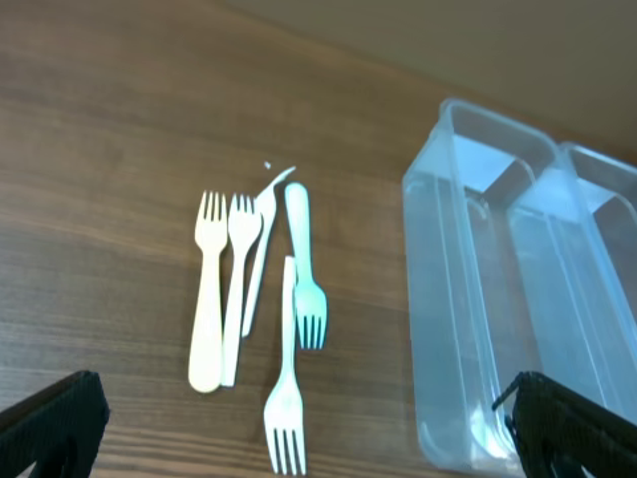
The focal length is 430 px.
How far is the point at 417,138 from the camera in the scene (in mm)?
531

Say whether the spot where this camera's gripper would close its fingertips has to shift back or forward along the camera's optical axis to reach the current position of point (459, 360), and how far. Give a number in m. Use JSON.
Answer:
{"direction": "forward", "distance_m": 0.187}

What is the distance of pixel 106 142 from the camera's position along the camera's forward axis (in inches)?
14.30

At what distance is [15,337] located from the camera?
25.6cm

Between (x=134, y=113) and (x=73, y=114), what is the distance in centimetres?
5.0

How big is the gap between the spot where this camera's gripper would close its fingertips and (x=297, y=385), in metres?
0.22

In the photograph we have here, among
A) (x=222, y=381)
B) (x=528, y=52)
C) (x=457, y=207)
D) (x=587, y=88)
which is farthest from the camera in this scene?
(x=587, y=88)

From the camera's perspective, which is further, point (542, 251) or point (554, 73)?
point (554, 73)

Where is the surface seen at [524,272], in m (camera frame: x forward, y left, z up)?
(0.456, -0.217, -0.036)

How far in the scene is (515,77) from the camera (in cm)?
62.2

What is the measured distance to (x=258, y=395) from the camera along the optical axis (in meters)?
0.29

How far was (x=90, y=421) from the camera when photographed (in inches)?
3.51

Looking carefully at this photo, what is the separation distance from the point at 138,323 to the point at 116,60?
0.932 feet

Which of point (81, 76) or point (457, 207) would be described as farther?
point (81, 76)

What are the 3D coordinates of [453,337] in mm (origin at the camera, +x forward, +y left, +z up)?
(316, -98, -72)

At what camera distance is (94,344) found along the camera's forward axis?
271mm

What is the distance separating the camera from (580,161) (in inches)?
18.01

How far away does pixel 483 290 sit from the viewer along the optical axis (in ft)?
1.38

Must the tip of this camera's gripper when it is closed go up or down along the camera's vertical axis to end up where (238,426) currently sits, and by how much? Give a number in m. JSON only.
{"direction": "down", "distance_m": 0.087}

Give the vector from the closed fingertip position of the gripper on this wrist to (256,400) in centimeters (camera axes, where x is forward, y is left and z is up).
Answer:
(19.2, 3.9, -7.4)

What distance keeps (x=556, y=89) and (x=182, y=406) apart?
25.95 inches

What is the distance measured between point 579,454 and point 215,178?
34.9 cm

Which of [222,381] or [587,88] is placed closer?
[222,381]

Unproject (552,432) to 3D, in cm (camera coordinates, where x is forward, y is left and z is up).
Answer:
(8.1, -4.4, -3.6)

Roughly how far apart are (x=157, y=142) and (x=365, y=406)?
0.28 meters

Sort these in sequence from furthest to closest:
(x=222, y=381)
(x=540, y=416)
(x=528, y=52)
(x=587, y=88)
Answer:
(x=587, y=88)
(x=528, y=52)
(x=222, y=381)
(x=540, y=416)

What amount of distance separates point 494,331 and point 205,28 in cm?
46.1
